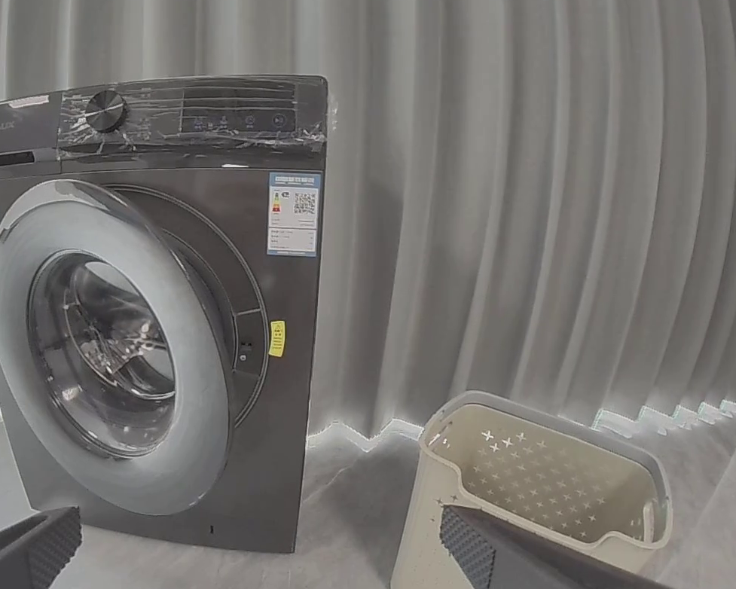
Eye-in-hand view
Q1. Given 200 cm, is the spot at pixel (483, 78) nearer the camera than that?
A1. yep

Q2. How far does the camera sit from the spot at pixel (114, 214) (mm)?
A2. approximately 385 mm

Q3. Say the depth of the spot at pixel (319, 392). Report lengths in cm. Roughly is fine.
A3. approximately 107 cm

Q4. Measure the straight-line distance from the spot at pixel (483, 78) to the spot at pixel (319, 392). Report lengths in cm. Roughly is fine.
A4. approximately 93 cm

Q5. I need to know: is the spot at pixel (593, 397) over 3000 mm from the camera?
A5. nope

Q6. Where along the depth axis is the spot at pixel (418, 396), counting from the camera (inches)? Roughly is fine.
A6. approximately 46 in

